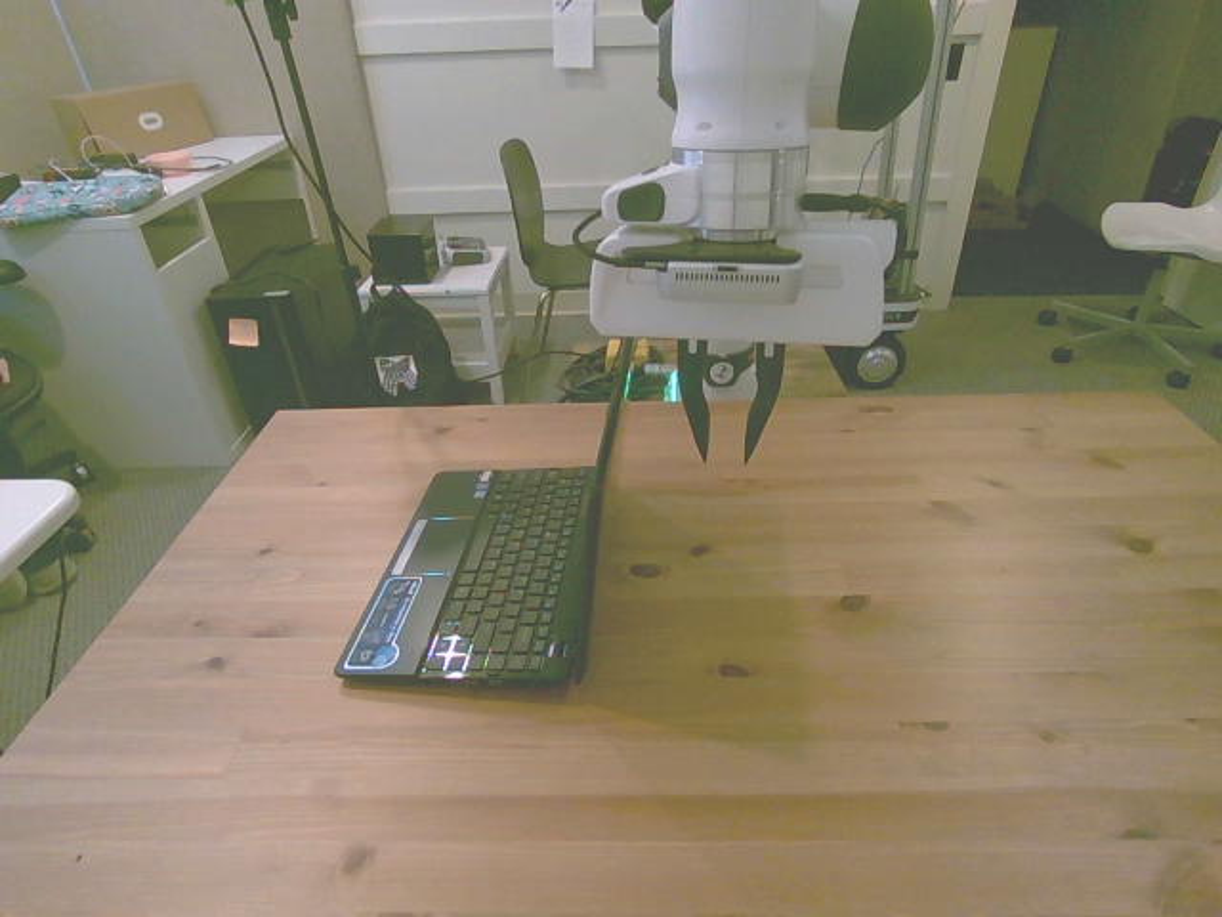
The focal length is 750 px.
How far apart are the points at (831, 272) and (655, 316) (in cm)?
11.9
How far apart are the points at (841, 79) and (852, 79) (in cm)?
0.7
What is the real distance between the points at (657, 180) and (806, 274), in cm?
11.4
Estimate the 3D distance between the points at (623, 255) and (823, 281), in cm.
13.3
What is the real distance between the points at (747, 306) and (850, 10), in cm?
19.3
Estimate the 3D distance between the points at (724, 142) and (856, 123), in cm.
13.9
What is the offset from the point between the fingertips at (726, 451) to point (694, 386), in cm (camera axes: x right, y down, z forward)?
-2.9, -4.7, -3.1
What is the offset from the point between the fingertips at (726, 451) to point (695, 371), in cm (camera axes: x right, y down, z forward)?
-2.8, -5.8, -3.7
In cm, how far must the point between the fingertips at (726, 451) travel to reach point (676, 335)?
10.3
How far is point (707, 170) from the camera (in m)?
0.451
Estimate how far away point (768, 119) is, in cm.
43.5
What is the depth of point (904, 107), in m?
0.512
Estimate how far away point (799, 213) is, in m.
0.471
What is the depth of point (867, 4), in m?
0.474
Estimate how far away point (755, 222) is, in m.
0.458
